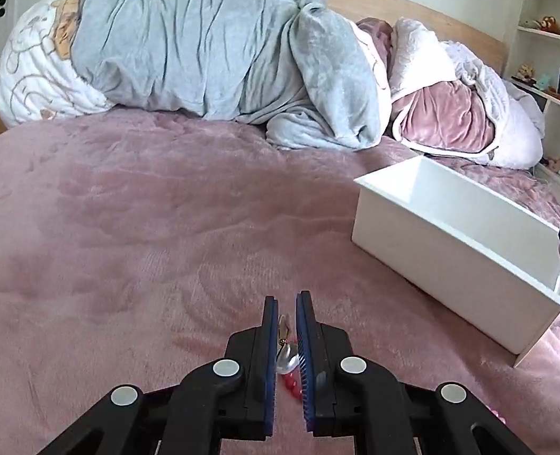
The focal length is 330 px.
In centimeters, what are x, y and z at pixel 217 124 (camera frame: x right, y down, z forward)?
(-16.2, -26.5, 80.4)

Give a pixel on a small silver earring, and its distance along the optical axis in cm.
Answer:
(285, 353), 11.7 cm

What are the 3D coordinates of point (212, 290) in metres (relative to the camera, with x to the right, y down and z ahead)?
(-0.074, 0.070, 0.351)

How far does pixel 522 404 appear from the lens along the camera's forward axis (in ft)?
0.768

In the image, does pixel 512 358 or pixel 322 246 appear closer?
pixel 512 358

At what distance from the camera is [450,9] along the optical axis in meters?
1.117

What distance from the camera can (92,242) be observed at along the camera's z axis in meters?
0.379

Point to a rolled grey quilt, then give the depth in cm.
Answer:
[214, 53], 72.0 cm

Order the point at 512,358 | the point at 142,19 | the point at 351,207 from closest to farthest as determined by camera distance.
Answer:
the point at 512,358 < the point at 351,207 < the point at 142,19

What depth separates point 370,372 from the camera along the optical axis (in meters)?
0.076

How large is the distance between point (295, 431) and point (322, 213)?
12.96 inches

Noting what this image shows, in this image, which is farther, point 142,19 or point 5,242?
point 142,19

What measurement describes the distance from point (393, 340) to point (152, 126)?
70.8 cm

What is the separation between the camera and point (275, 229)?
0.451 m

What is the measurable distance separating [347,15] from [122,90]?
0.959 meters

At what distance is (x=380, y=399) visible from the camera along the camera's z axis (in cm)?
6.6

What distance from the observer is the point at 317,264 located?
15.76 inches

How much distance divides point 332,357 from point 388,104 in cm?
74.8

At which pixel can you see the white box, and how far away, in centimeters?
(452,249), 32.1 centimeters

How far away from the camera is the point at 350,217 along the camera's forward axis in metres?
0.492
